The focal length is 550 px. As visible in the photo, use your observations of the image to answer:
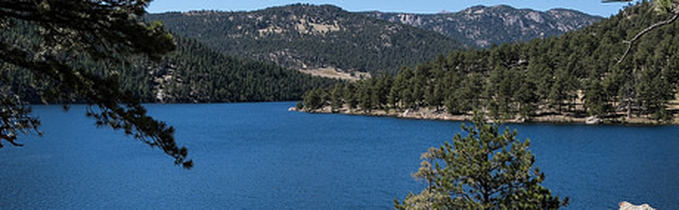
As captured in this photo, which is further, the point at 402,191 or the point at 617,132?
the point at 617,132

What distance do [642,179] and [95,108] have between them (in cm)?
3806

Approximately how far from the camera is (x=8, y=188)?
35.1 metres

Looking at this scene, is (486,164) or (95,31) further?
(486,164)

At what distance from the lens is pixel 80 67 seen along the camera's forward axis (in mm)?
8778

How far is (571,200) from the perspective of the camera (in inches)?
1215

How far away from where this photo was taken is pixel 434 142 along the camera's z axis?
61784mm

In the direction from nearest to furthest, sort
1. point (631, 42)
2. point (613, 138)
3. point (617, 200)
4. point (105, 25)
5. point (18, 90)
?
point (631, 42) < point (105, 25) < point (18, 90) < point (617, 200) < point (613, 138)

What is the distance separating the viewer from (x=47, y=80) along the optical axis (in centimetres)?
854

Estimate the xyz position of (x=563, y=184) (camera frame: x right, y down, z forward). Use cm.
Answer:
(1399, 493, 3532)

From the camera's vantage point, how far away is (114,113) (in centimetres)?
858

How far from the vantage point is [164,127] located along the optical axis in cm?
898

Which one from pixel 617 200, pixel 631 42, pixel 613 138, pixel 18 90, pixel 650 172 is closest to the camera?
pixel 631 42

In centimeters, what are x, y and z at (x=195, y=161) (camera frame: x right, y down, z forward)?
(-1264, 497, 4845)

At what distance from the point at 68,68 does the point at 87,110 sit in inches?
31.9

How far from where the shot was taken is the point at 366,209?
3031cm

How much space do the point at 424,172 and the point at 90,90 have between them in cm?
1361

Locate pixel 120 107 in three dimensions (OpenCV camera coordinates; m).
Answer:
(-3.44, 0.03, 8.61)

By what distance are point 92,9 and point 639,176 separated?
39.9 meters

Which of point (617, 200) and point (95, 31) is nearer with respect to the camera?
point (95, 31)

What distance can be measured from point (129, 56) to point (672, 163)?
47.2m

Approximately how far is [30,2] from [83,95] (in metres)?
1.64

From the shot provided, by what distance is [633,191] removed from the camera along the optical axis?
3377cm
